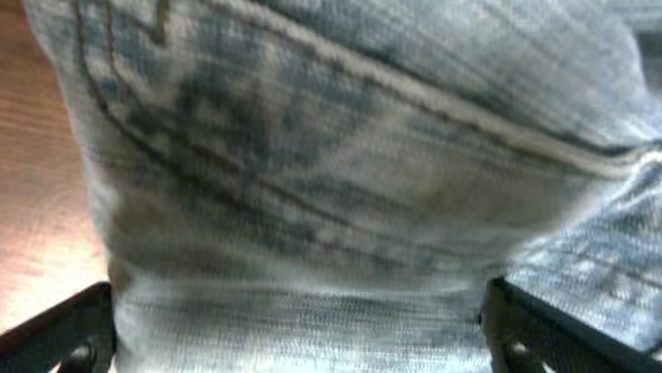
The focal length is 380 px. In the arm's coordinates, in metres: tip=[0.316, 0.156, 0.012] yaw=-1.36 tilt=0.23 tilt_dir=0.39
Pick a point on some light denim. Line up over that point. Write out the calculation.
Light denim: at (373, 128)
Where the gripper would land: (300, 300)
Offset right in the picture ≈ 0.017 m
Offset up in the picture ≈ 0.043 m
Picture right, in the arm's axes = (cos(yaw), sin(yaw)) = (cos(-1.36), sin(-1.36)) = (0.209, -0.978)
Picture up, in the arm's axes = (-sin(yaw), cos(yaw)) = (0.978, 0.209)
Move = offset right × picture right + offset up × picture up = 0.017 × (0.209, -0.978) + 0.043 × (0.978, 0.209) = (0.046, -0.008) m
Goal = tip + move = (0.316, 0.156) + (0.046, -0.008) = (0.362, 0.148) m
Distance to move = √(0.046² + (-0.008)²) = 0.047 m
Lined up already (within 0.02 m)? 0.047 ≥ 0.02, so no
